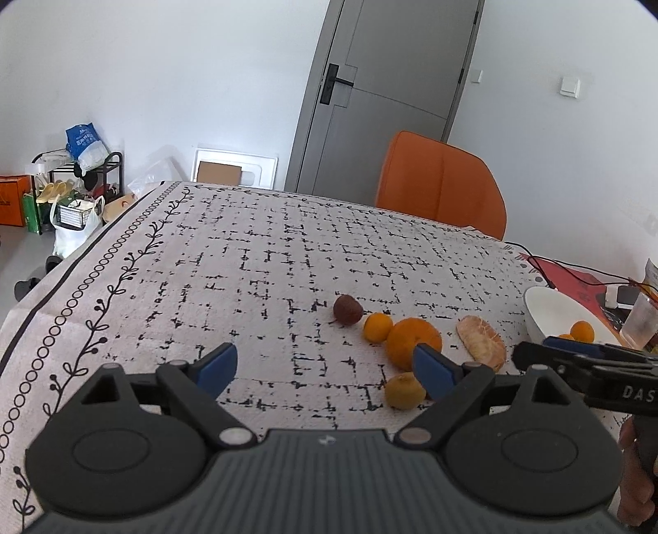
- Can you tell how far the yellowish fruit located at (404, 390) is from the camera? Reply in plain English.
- In this image, the depth of the yellowish fruit located at (404, 390) is roughly 18.4 cm.
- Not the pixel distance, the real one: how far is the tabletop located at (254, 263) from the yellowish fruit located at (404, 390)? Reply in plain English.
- As the crow flies, the tabletop located at (254, 263) to the yellowish fruit located at (404, 390) is 18.5 cm.
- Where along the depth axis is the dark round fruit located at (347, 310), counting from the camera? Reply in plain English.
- The estimated depth of the dark round fruit located at (347, 310) from the camera is 24.8 cm.
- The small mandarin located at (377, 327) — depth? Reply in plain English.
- The depth of the small mandarin located at (377, 327) is 23.5 cm.
